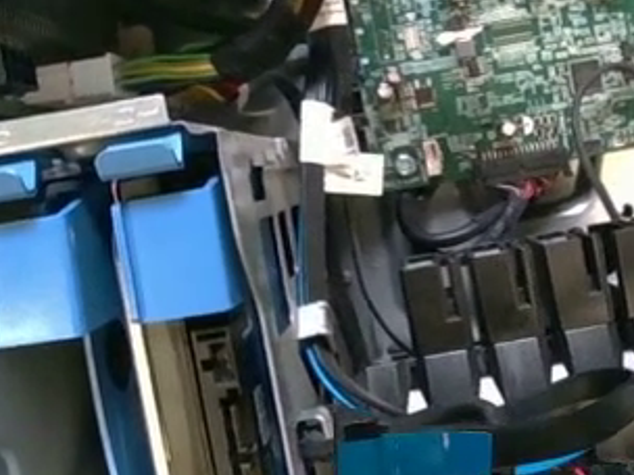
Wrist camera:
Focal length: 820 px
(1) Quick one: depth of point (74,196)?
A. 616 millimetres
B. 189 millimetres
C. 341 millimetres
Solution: B
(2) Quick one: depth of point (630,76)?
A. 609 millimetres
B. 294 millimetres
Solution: B
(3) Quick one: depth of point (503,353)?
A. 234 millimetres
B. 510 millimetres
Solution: A
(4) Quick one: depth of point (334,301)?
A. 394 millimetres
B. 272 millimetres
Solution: B
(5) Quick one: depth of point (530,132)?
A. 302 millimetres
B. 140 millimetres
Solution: A
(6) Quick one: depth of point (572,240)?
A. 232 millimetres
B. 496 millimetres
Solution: A
